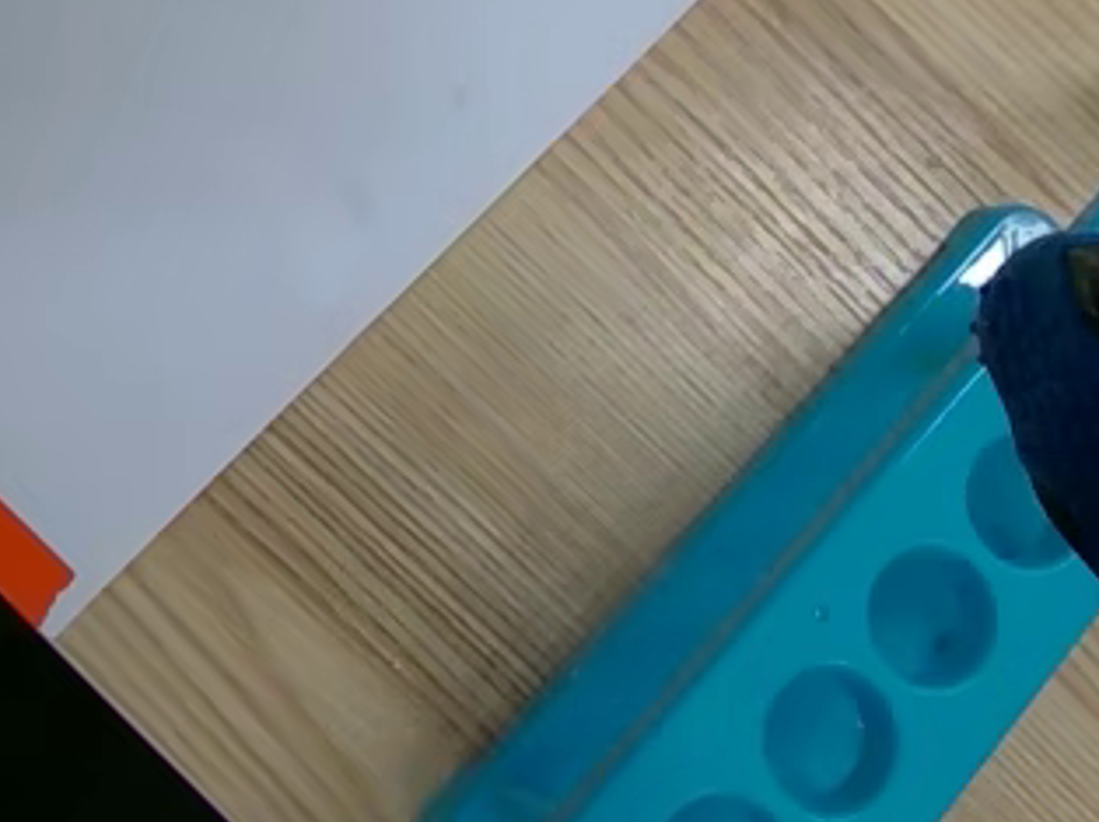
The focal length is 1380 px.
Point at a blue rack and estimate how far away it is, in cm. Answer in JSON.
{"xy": [834, 743], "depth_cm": 20.8}
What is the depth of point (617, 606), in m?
0.250
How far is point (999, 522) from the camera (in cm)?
21.8
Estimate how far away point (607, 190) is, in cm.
26.9
